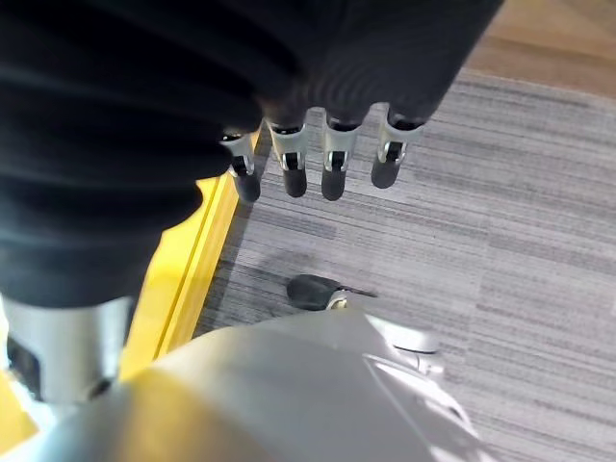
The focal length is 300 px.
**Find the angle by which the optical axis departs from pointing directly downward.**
13°

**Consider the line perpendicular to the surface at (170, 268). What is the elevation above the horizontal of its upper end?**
85°

